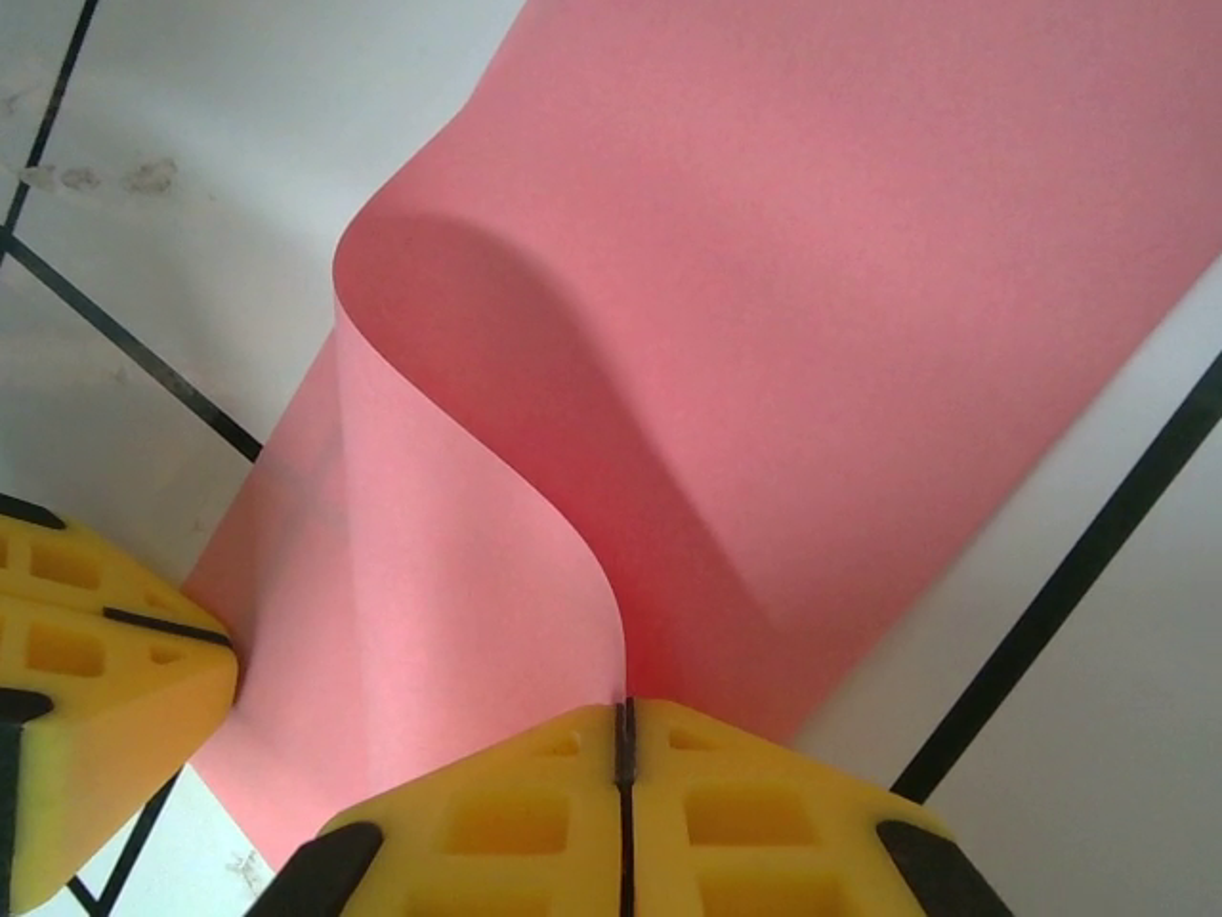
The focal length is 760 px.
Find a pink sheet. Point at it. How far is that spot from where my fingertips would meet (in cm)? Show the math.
Where the fingertips would meet: pixel (627, 745), depth ≈ 9.3 cm
Pink sheet: pixel (745, 287), depth ≈ 9.9 cm
Forward = object depth − fingertip depth = 9.9 − 9.3 = 0.6 cm
Right of the fingertips ≈ 1.6 cm
Down from the fingertips ≈ -5.8 cm
Straight-line distance = √(forward² + right² + down²) = √(0.6² + 1.6² + (-5.8)²) = 6.0 cm
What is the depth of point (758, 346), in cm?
9.9
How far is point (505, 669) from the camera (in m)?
0.109
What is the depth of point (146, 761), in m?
0.114
